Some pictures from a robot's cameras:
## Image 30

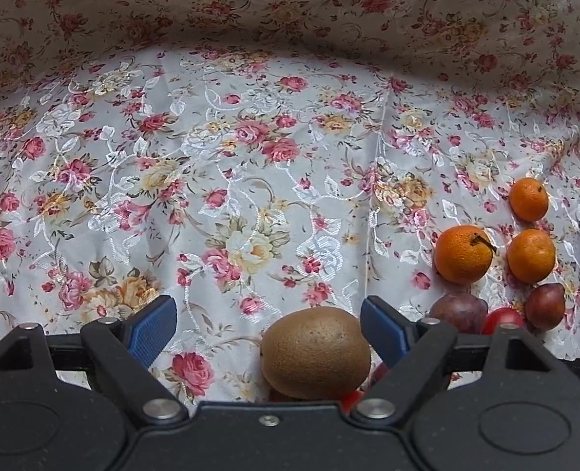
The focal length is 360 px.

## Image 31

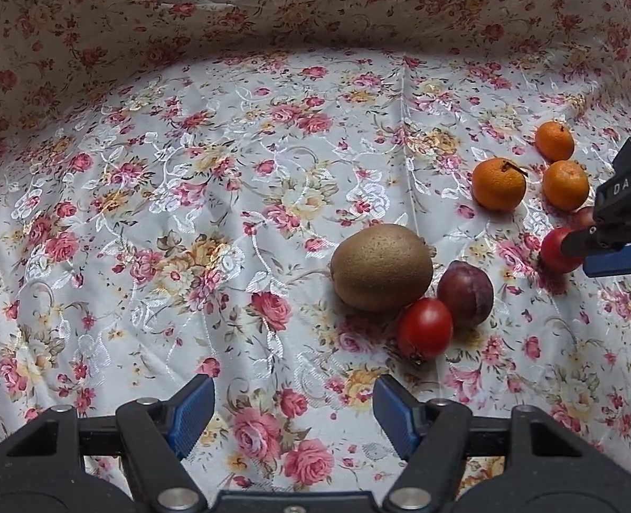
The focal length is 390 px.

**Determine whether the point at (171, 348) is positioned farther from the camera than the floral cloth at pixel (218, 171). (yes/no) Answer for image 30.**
No

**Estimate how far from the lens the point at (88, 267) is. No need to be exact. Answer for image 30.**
About 0.21 m

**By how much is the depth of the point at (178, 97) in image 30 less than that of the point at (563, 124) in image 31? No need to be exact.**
0.06 m

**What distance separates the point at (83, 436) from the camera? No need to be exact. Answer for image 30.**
About 0.05 m

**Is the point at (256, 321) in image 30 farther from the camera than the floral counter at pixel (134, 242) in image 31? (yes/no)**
No

